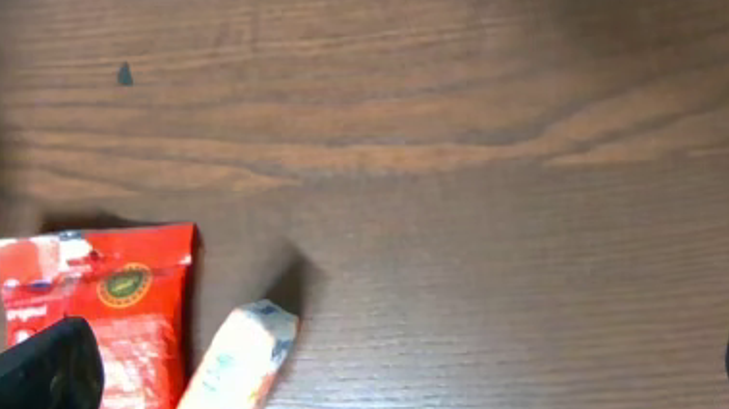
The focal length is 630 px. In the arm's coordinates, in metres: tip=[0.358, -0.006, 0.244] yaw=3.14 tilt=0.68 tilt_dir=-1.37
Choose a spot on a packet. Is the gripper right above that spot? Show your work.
Packet: at (99, 274)
Spot straight below the gripper: (474, 309)
Gap right in the image ~ -0.205 m
Gap up in the image ~ 0.016 m
Image right, in the arm's axes = (cos(yaw), sin(yaw)) = (cos(3.14), sin(3.14)) = (-1.000, 0.002)
Image up, in the arm's axes = (-sin(yaw), cos(yaw)) = (-0.002, -1.000)
Move = gap right * image right + gap up * image up = -0.205 * (-1.000, 0.002) + 0.016 * (-0.002, -1.000) = (0.205, -0.016) m
Target = tip + move = (0.358, -0.006) + (0.205, -0.016) = (0.563, -0.022) m
Distance to move = sqrt(0.205**2 + (-0.016)**2) = 0.206 m
Lined up (within 0.02 m)? 0.206 >= 0.02, so no
